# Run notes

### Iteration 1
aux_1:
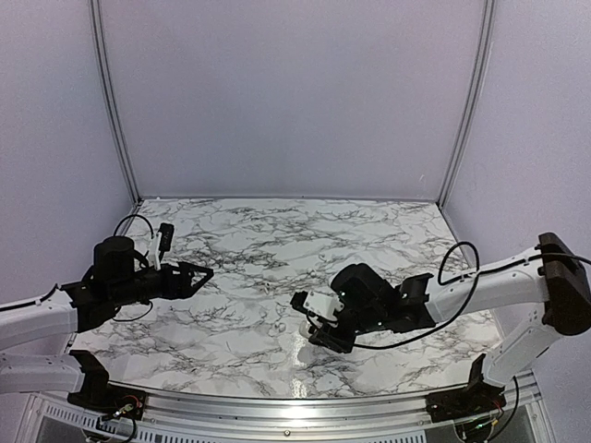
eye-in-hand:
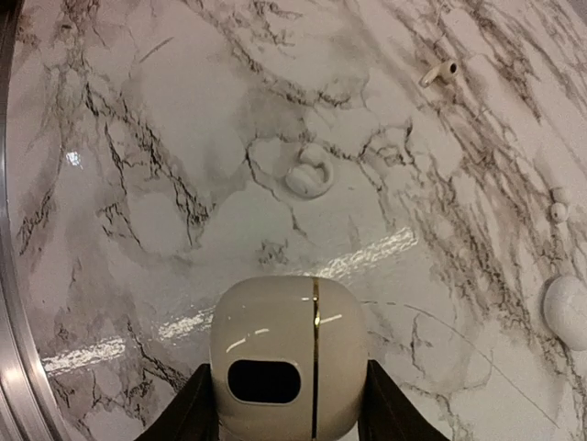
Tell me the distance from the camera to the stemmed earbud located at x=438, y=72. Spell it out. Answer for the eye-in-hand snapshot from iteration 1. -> Eighteen centimetres

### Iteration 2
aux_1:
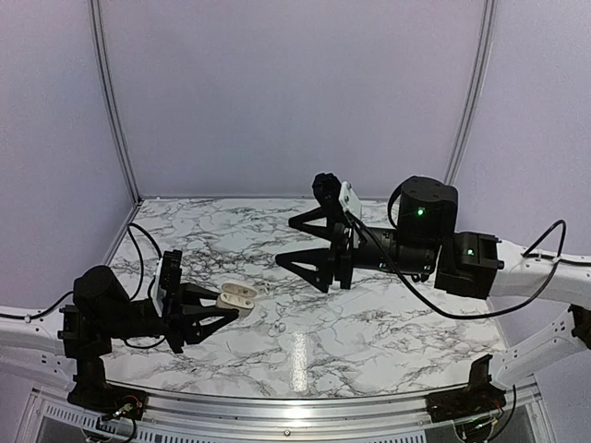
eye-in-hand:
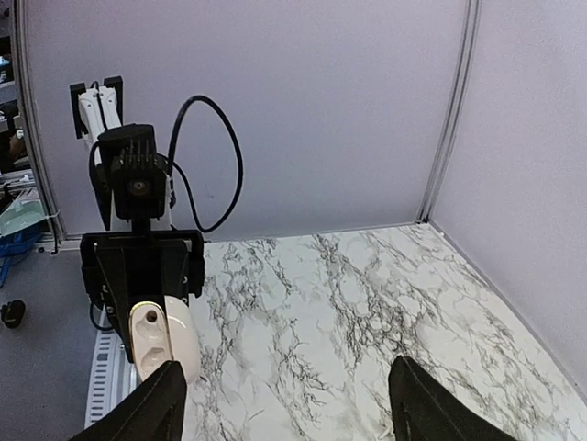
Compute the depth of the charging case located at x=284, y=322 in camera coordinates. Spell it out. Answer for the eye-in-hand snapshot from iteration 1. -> Eight centimetres
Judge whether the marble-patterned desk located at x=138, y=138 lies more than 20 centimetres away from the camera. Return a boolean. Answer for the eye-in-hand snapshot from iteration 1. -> False
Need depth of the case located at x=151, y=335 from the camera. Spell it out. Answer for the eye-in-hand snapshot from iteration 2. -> Sixteen centimetres
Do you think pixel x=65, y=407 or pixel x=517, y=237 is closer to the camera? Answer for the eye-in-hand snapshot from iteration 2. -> Pixel x=65, y=407
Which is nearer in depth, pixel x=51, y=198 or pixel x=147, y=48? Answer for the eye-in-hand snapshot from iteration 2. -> Pixel x=147, y=48
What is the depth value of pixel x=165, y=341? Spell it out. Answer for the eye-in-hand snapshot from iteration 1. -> Fourteen centimetres
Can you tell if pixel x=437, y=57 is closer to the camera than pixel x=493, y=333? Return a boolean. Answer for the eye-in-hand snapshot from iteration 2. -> False
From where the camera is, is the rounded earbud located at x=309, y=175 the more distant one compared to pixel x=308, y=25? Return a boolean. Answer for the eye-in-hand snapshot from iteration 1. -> False
